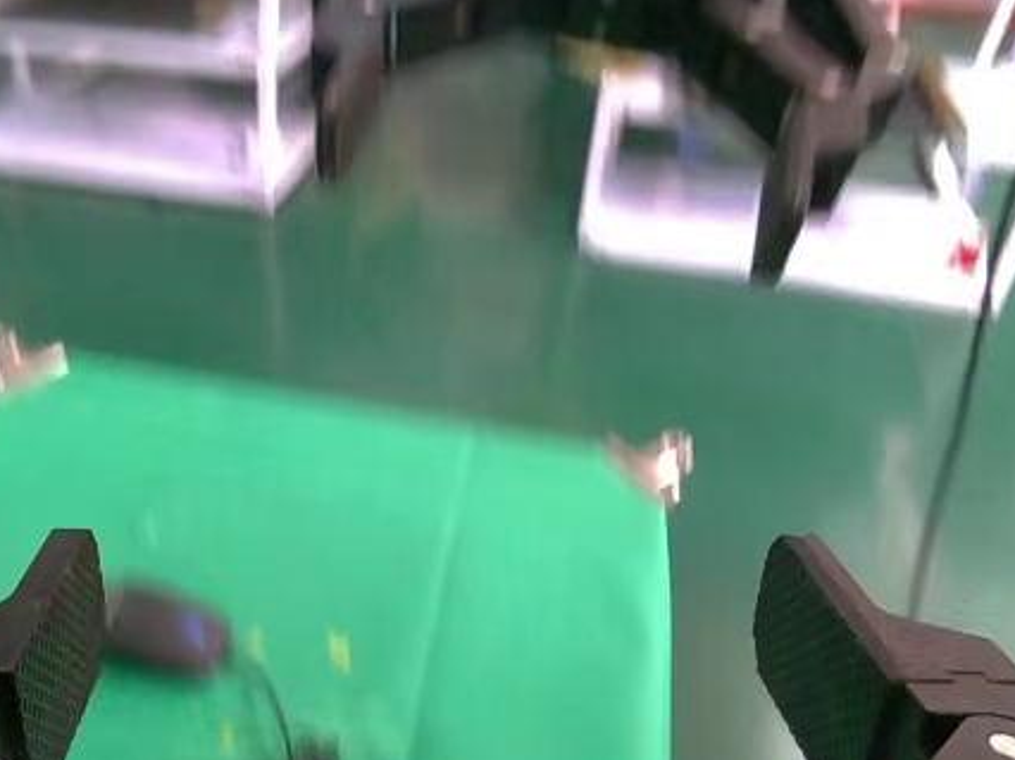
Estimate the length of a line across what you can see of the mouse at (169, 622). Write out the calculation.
True size: about 4.7 cm
Endpoints: (156, 671), (177, 595)
Size in the image = sqrt((177 - 156)^2 + (671 - 595)^2) = 79 px
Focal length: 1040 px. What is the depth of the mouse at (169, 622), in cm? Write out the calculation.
Distance from the camera = focal length * true size / size in the image = 1040 * 4.7 / 79 = 61.9 cm
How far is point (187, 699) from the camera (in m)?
0.624
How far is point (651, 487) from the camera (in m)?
0.783
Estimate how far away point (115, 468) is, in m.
0.772
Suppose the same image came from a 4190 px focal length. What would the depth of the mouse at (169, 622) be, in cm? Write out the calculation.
Distance from the camera = focal length * true size / size in the image = 4190 * 4.7 / 79 = 249.3 cm
